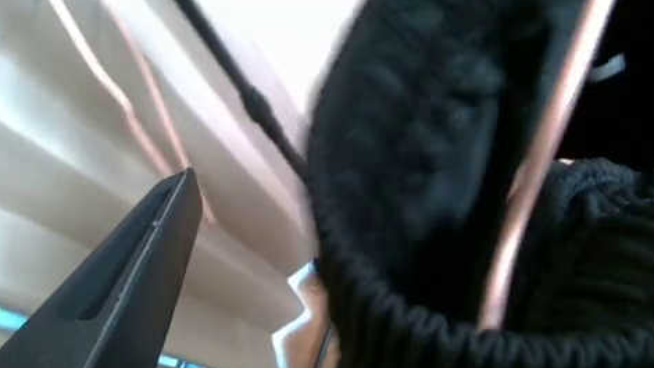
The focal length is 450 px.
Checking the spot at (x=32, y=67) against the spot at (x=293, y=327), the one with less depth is the spot at (x=32, y=67).
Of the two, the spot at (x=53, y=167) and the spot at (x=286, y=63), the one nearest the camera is the spot at (x=53, y=167).
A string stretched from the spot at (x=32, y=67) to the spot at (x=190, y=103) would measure 267 mm.
